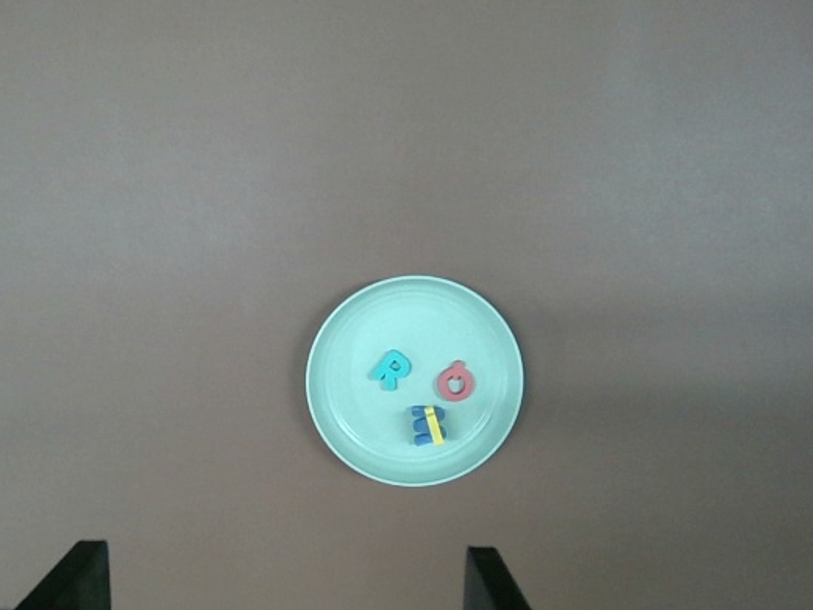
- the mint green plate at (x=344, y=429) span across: 19.9 centimeters
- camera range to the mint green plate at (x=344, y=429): 58.7 centimeters
